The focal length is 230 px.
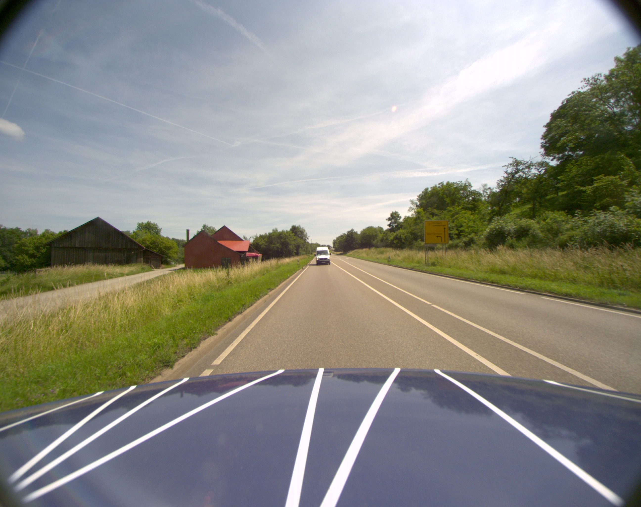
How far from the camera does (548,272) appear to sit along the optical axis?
9.26 meters

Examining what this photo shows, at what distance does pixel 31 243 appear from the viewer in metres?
35.0

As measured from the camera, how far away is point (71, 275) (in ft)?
63.2

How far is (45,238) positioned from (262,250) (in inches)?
1559

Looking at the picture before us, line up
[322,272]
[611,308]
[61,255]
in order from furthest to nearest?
[61,255] > [322,272] > [611,308]

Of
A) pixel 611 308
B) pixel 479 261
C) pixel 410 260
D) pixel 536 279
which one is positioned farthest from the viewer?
pixel 410 260

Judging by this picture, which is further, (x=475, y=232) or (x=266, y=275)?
(x=475, y=232)

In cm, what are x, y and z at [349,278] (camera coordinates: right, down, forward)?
(183, 146, 1490)

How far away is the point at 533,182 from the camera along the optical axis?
36.7m

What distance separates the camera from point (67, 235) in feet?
115

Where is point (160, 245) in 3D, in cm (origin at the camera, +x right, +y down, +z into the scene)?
(-3689, -233, 5143)

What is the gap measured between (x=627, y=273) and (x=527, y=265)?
3412 mm

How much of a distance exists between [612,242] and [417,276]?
13921 mm

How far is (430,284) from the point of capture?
1119 cm

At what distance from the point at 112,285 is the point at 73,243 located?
2806 centimetres

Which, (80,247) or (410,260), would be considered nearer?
(410,260)

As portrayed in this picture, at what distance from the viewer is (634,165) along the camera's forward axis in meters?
24.2

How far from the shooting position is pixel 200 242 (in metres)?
38.2

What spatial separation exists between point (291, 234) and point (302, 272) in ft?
123

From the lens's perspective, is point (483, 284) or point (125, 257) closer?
point (483, 284)

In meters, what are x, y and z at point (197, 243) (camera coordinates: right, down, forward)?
(-20.97, -2.01, 38.01)

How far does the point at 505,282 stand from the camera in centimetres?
932

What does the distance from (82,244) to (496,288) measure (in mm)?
52945
